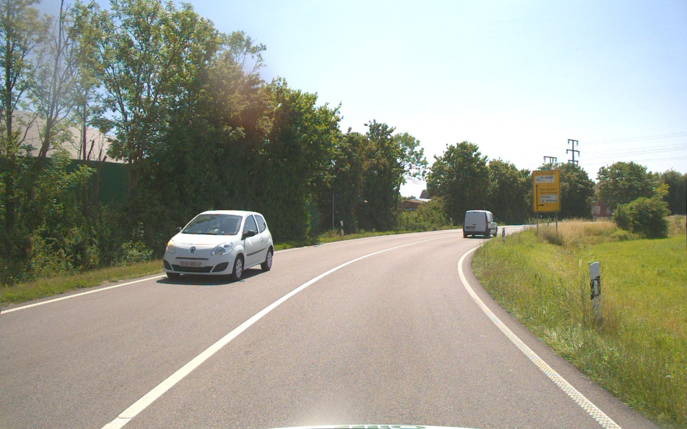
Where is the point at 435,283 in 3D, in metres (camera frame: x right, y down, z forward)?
(1.96, 1.58, 13.18)

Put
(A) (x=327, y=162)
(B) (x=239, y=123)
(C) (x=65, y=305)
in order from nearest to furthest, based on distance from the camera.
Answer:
(C) (x=65, y=305) < (B) (x=239, y=123) < (A) (x=327, y=162)

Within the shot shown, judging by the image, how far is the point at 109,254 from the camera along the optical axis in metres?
15.7

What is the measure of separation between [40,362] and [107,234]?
1073cm

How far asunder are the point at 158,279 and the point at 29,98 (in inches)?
205

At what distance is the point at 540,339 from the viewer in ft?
24.2

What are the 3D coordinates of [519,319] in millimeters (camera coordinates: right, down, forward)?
(2571, 1558, 8725)

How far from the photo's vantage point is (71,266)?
545 inches

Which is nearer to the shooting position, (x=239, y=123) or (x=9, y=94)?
(x=9, y=94)

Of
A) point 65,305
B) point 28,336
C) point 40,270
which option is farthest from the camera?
point 40,270

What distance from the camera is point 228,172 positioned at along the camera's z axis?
23.2m

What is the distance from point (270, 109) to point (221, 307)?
15458 mm

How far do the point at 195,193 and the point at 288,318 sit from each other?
1370cm

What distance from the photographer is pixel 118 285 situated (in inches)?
450

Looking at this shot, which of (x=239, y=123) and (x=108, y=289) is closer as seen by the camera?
(x=108, y=289)

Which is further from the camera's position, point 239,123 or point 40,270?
point 239,123

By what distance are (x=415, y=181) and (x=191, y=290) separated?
40630 millimetres

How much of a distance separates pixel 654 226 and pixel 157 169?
6094 centimetres

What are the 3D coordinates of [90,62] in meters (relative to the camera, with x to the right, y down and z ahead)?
(-6.52, -3.58, 14.57)

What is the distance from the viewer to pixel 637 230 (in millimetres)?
62776

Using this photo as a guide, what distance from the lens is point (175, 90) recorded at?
821 inches

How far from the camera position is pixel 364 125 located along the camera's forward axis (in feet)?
150

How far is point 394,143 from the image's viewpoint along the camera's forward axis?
160 ft
